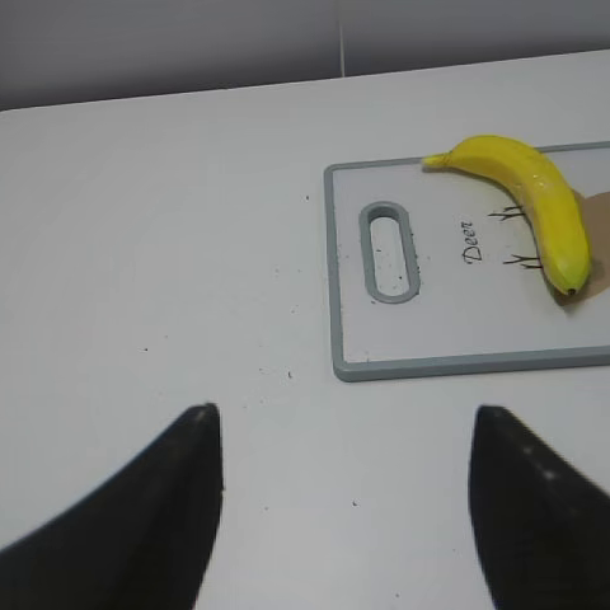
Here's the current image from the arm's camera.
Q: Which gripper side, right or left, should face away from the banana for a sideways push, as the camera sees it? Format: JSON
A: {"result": "left"}
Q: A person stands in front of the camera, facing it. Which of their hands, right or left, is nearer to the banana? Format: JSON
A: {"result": "left"}
